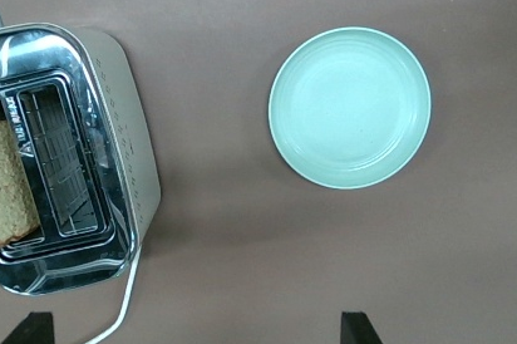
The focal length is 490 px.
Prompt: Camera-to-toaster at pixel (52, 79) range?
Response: 0.425 m

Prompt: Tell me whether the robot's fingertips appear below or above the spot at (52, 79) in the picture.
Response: below

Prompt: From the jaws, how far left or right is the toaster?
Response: 0.146 m to the left

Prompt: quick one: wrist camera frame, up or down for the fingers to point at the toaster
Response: up

